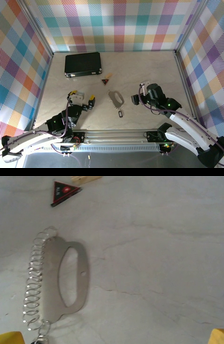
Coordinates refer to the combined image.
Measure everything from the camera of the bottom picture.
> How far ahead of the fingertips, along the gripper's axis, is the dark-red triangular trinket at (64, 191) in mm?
Approximately 323mm
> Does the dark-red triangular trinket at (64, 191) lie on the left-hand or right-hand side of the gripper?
Left
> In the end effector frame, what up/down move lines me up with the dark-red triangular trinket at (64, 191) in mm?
Up by 55mm
